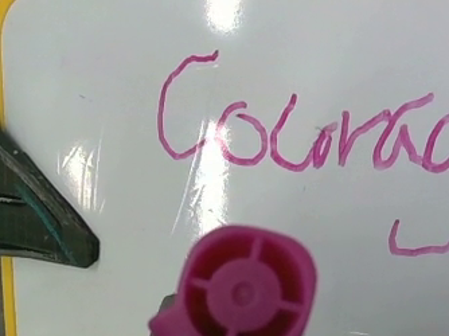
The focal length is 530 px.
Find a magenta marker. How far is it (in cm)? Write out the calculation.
Position in the image: (242, 307)
Opposite edges: (176, 295), (313, 295)
Apparent size = 313 - 176 = 137 px
Actual size ≈ 1.8 cm
Depth = focal length · actual size / apparent size = 530 · 1.8 / 137 = 7.0 cm
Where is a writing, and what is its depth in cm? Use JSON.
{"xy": [394, 143], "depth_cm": 16.3}
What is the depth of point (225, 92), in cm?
18.0
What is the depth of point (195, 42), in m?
0.180
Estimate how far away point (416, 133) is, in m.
0.160
